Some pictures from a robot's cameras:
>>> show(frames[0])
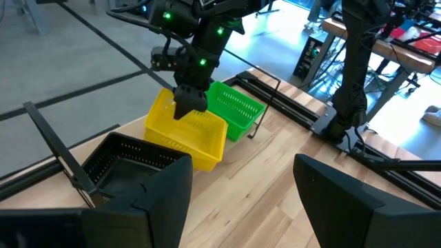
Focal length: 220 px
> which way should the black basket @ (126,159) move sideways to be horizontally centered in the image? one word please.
Right.
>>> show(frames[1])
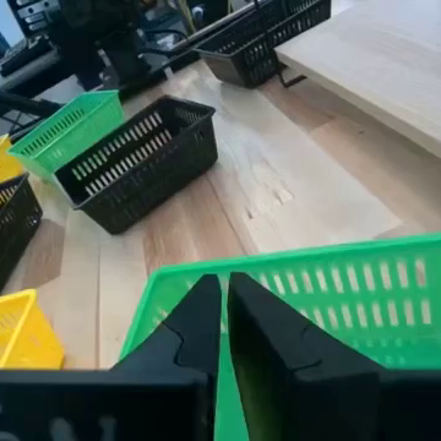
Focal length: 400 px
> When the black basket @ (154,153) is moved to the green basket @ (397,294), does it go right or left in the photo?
Right.
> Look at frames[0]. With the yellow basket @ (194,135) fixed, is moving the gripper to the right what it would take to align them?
No.
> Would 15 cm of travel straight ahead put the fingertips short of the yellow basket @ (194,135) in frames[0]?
Yes.
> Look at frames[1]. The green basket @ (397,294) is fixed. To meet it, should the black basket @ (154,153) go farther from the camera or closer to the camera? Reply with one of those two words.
Closer.
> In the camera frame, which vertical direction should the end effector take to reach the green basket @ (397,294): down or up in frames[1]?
Down.
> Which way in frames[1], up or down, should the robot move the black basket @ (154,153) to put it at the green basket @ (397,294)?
Down.
